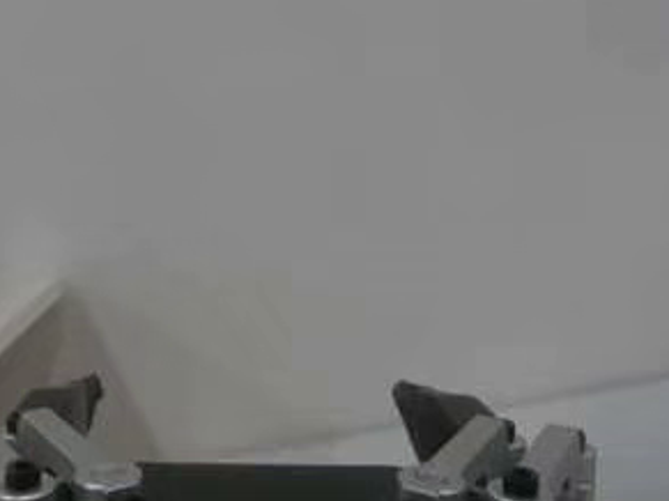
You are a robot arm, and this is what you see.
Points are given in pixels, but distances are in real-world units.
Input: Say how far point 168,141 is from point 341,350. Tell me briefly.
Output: Looks like 23.5 centimeters.
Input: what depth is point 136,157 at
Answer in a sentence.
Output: The camera is 63.4 centimeters from point 136,157.
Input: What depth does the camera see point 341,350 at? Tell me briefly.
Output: About 67.6 centimeters from the camera.
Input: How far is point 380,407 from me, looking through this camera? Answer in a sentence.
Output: The camera is 68.9 centimeters from point 380,407.
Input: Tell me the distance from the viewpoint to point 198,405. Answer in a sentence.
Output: Point 198,405 sits about 69.8 centimeters away.
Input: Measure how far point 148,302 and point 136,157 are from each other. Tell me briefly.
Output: Best guess: 13.2 centimeters.
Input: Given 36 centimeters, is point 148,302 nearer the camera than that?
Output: nope
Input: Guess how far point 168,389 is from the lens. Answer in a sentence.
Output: Its depth is about 69.5 centimeters.
